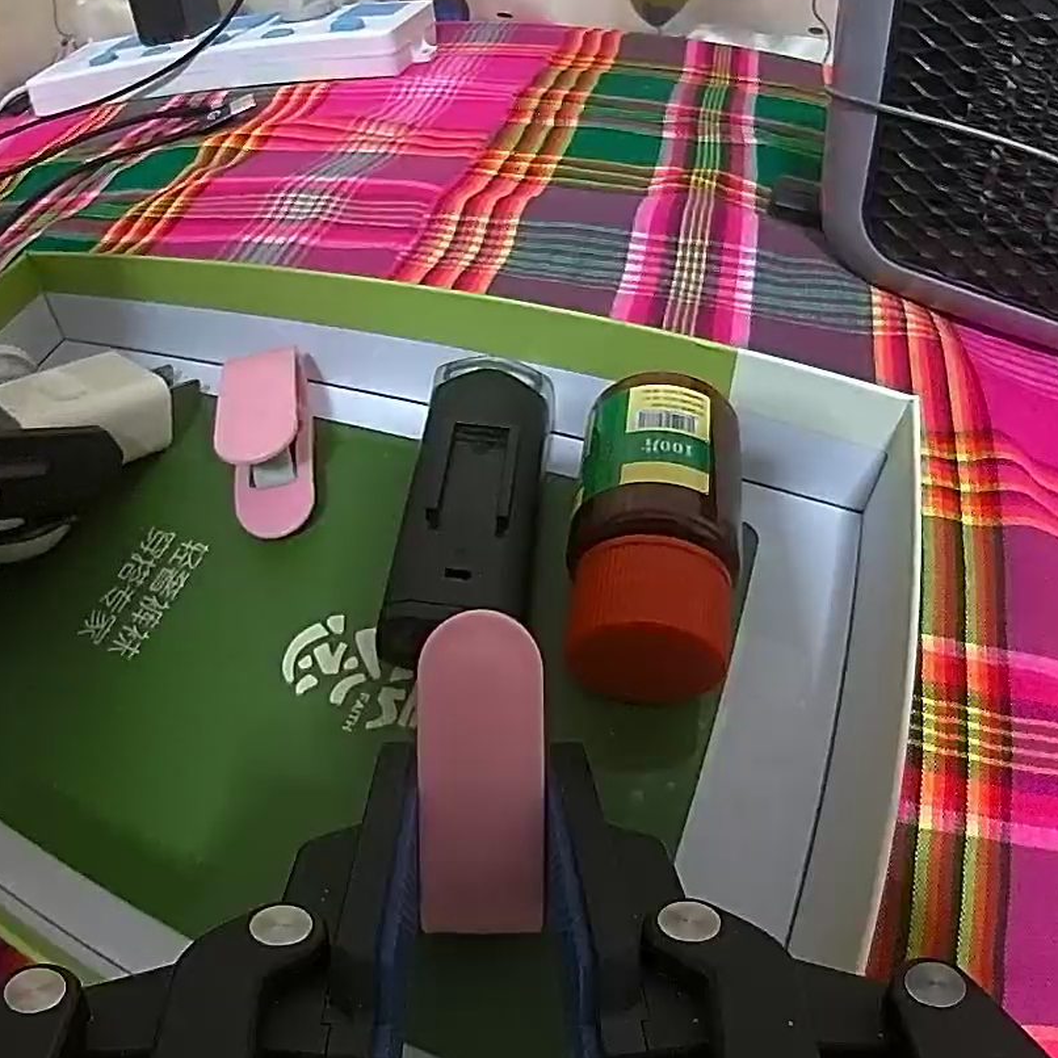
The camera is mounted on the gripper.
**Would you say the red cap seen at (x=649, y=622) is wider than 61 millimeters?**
No.

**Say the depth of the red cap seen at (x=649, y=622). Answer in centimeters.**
12.0 centimeters.

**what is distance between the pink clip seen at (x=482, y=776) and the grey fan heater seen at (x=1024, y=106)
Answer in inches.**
8.2 inches.

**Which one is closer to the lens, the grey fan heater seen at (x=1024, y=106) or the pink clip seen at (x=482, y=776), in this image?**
The pink clip.

